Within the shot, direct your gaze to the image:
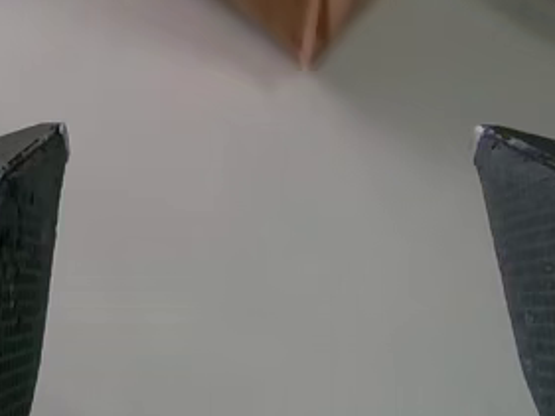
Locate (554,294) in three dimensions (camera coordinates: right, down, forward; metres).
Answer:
(0.028, 0.009, 0.085)

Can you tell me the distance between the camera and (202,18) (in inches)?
8.10

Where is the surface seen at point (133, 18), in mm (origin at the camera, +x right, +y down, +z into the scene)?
(-37, -49, 194)

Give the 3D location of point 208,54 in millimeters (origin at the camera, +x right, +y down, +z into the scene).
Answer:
(-18, -40, 199)

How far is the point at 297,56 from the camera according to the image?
21.2 centimetres

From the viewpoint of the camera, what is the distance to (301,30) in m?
0.211

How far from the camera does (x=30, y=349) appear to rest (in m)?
0.082

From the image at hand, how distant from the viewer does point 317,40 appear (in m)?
0.209

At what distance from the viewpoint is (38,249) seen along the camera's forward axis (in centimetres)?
8.5

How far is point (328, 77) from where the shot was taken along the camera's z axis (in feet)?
0.703

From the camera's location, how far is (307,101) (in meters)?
0.205

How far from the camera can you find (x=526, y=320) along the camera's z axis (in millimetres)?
93
